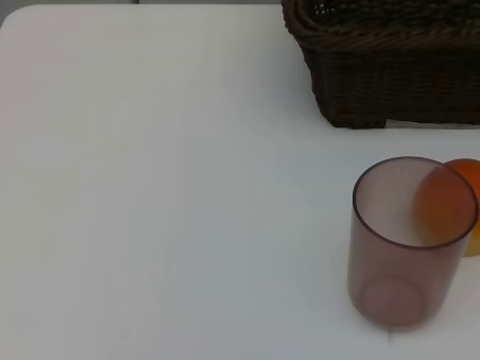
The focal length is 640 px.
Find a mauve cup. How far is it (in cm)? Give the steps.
Pixel: (415, 207)
Edges: (408, 326), (418, 158)
Span in the image = √((418 − 408)² + (326 − 158)²) = 168 px
Real span ≈ 10.6 cm
Distance from the camera = focal length × real span ÷ span in the image = 640 × 10.6 ÷ 168 = 40.4 cm
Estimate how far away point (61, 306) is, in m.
0.443
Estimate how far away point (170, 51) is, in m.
0.598
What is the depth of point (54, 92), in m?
0.567
